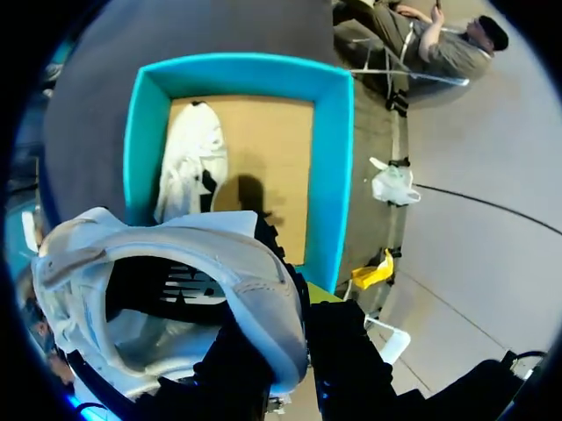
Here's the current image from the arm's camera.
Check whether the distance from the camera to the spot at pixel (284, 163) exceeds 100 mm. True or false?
true
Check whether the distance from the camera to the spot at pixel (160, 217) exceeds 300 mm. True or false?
false
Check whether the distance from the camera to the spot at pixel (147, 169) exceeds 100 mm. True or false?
true
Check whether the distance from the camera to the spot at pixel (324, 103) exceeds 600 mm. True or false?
false
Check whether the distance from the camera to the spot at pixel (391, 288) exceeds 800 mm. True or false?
true
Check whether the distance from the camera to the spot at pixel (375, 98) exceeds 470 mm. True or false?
true
